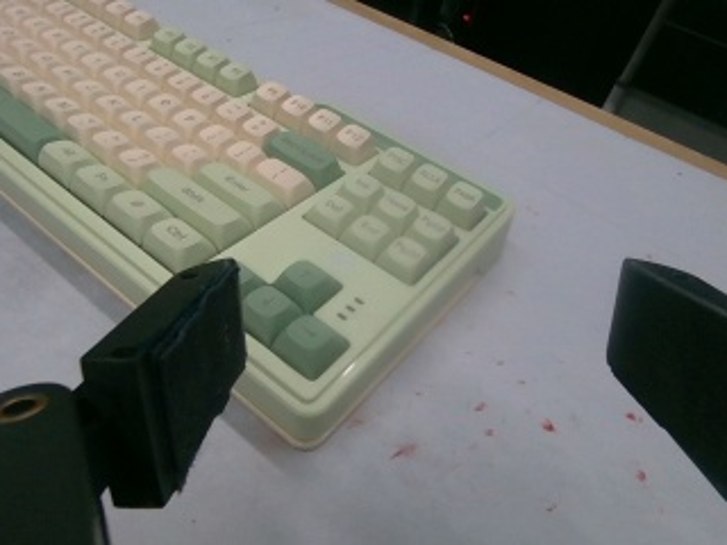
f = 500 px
Seen from the camera, of pixel (266, 284) and the keyboard at (191, 171) the further one is the keyboard at (191, 171).
The estimated depth of pixel (498, 428) from the camera is 184 mm.
Weighing pixel (637, 207) against pixel (441, 112) for camera distance, the nearer is pixel (637, 207).
The direct distance between pixel (569, 189) and the keyboard at (191, 171) works out to 238 mm.
The distance between the lens and pixel (569, 189) is 325 mm.
Pixel (455, 101) appears at a camera distance of 397 mm.
The camera's distance to pixel (146, 78) comes out to 270 mm.
